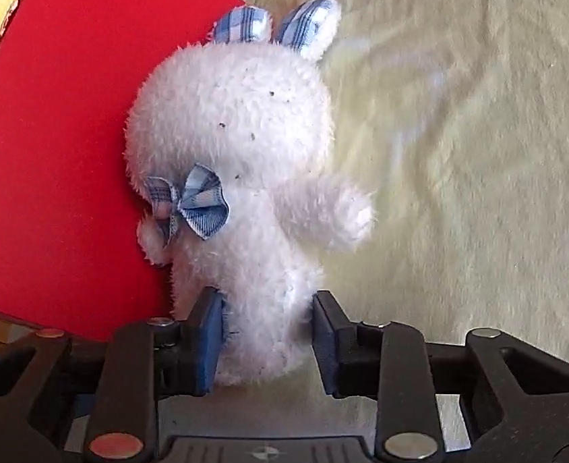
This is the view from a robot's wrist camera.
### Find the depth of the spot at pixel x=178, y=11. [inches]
It's 8.9 inches away.

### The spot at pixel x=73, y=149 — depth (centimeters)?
About 18.3 centimeters.

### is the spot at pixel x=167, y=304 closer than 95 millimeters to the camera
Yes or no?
no

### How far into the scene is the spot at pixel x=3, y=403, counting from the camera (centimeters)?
Looks like 6.2 centimeters.

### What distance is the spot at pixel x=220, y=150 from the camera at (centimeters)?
Maybe 15.2 centimeters.

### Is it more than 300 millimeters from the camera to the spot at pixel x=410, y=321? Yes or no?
no

